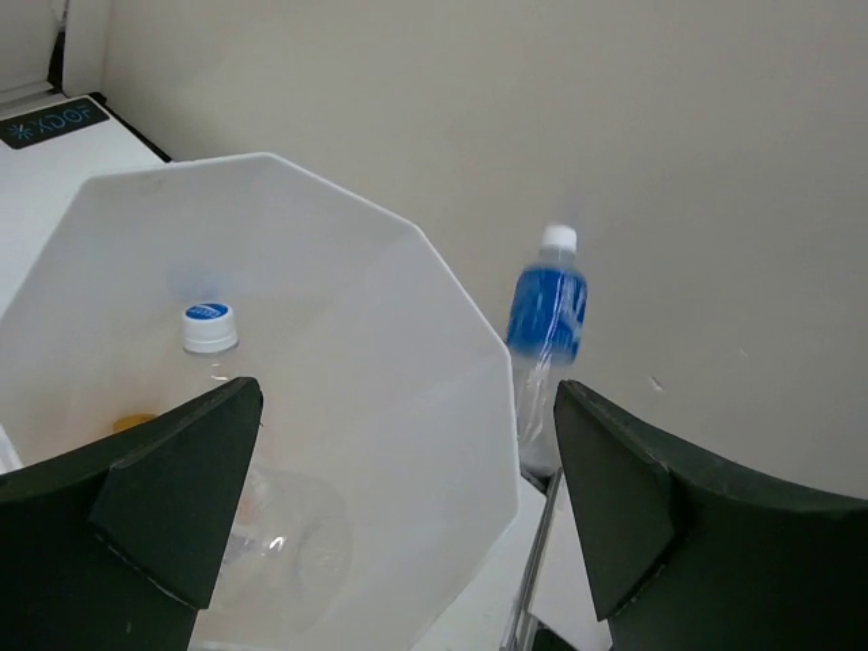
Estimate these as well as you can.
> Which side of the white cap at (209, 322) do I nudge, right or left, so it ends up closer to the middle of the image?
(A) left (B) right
A
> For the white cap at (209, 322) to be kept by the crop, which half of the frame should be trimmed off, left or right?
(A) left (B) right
B
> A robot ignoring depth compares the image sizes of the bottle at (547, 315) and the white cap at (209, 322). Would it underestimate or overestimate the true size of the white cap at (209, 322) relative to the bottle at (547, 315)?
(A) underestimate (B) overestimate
B
